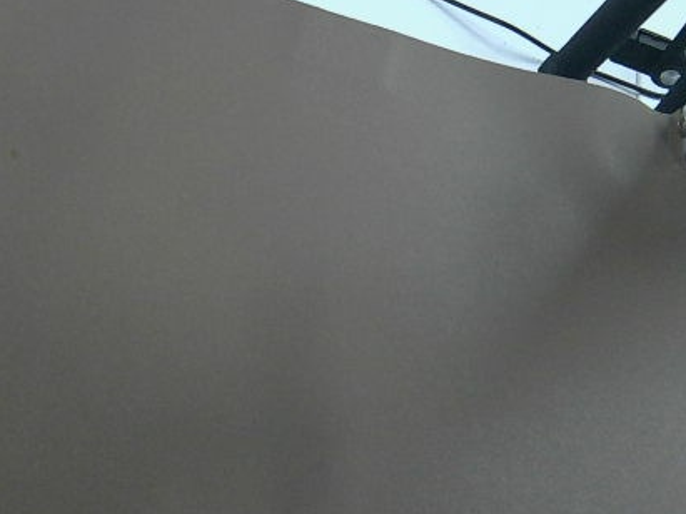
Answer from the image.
Of the spot at pixel (60, 112) and the spot at pixel (95, 439), nearest the camera position is the spot at pixel (95, 439).
The distance separating the spot at pixel (60, 112) and the spot at pixel (329, 127) is roughly 3.9 in.
The photo places the spot at pixel (25, 266) at a depth of 9.5 in.
Seen from the camera, the spot at pixel (49, 89) lies at a depth of 10.9 in.
From where the picture was taken, the spot at pixel (473, 266) is about 11.1 in away.
Seen from the camera, the spot at pixel (329, 127) lies at a depth of 11.7 in.
